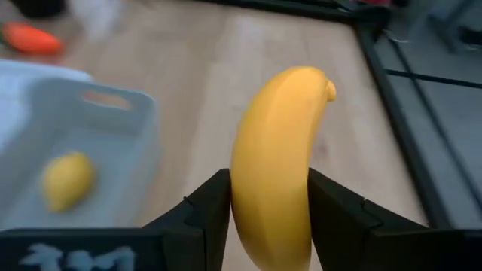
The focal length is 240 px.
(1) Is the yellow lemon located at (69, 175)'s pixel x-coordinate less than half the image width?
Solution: yes
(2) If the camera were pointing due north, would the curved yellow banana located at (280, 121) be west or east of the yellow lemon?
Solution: east
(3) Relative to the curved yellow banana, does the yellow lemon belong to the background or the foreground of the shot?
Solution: the background
